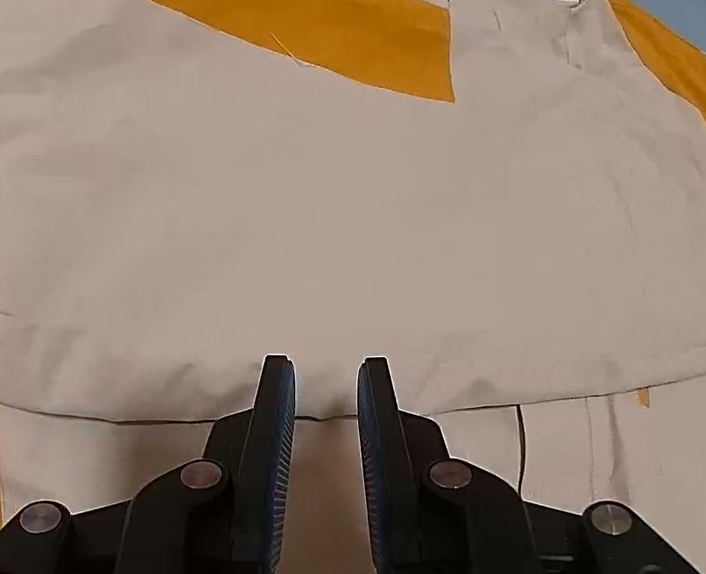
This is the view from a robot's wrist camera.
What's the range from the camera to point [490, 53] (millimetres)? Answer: About 268 mm.
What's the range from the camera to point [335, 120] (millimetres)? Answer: About 224 mm.
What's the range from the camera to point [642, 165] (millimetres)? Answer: About 277 mm.
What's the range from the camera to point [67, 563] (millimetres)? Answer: About 64 mm.
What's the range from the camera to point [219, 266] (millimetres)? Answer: About 189 mm.
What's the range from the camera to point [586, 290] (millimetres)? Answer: About 231 mm.
